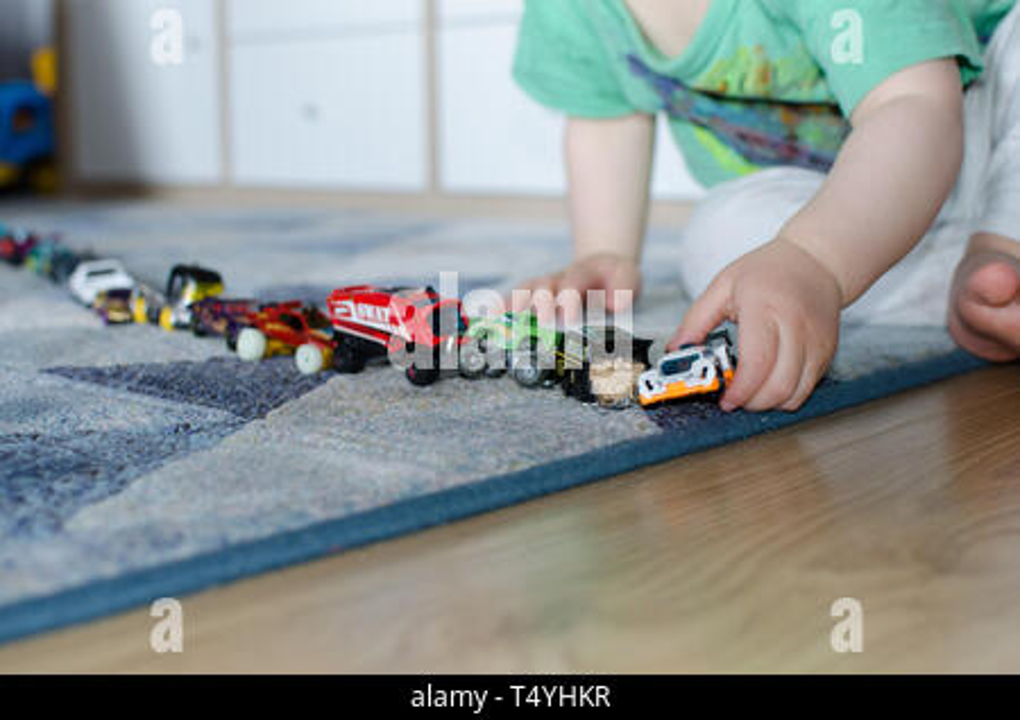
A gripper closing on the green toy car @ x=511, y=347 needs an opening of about 3.7 cm.
